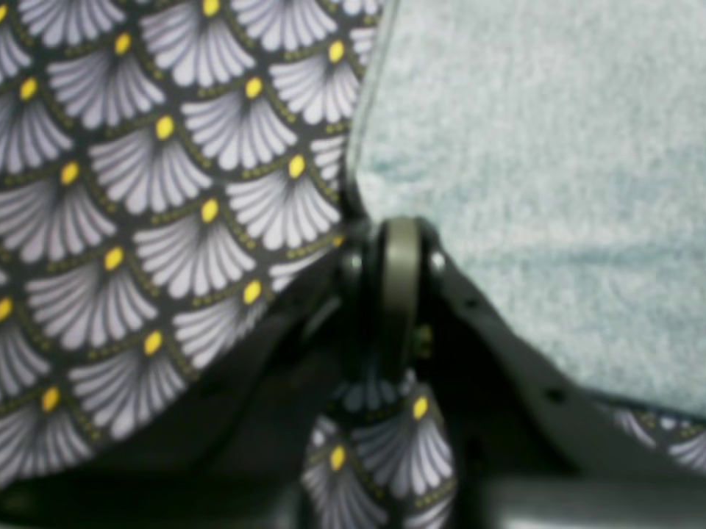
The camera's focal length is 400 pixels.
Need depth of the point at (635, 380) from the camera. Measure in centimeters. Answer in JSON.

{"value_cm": 11.8}

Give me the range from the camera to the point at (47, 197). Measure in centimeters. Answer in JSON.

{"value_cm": 11.5}

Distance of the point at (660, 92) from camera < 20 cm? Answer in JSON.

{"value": true}

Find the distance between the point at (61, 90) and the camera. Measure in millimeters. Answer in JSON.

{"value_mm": 117}

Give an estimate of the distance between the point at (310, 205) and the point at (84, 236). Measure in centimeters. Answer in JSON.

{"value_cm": 6.2}

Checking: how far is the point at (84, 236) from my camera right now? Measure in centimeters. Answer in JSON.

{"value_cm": 11.5}

